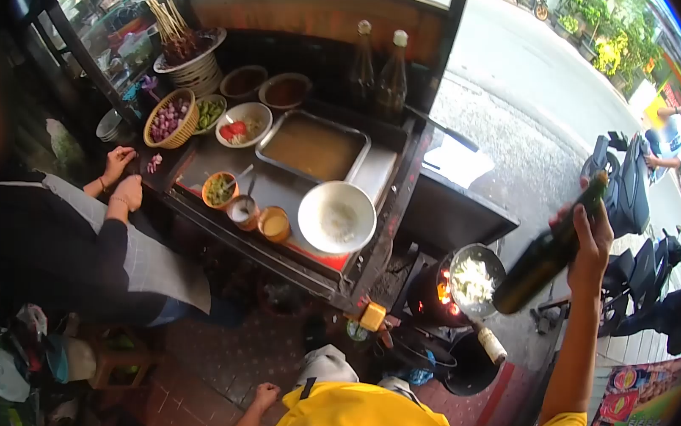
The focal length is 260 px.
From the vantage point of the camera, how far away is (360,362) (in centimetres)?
106.3

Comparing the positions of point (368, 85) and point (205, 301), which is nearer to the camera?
point (368, 85)

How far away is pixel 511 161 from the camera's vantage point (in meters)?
1.714

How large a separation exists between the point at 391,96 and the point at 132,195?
65.6cm

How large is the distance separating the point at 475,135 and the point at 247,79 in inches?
69.16

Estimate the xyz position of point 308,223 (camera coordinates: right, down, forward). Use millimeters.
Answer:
(-66, 22, 534)

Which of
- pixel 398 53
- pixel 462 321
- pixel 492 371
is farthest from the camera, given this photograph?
pixel 492 371

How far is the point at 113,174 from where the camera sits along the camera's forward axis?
0.522m

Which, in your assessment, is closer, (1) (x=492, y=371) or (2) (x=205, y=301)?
(2) (x=205, y=301)

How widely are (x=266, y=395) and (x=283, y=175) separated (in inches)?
22.12

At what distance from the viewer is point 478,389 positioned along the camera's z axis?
0.863 meters

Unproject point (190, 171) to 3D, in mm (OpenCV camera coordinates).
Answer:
(-417, -118, 634)

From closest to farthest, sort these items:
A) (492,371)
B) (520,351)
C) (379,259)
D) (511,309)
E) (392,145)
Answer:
(511,309) → (379,259) → (392,145) → (492,371) → (520,351)

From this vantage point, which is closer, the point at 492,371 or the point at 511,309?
the point at 511,309

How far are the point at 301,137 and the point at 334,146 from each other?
92 mm

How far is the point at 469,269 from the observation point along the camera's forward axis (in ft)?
2.460

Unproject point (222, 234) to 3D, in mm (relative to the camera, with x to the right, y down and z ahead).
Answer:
(-266, 49, 543)

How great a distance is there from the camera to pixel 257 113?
2.157ft

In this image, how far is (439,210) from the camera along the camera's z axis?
125.9 centimetres

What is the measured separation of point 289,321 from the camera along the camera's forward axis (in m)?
1.160

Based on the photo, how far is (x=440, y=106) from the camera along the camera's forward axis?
1899 millimetres

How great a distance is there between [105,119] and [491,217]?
1608 millimetres

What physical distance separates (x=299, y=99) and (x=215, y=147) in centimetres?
26.6
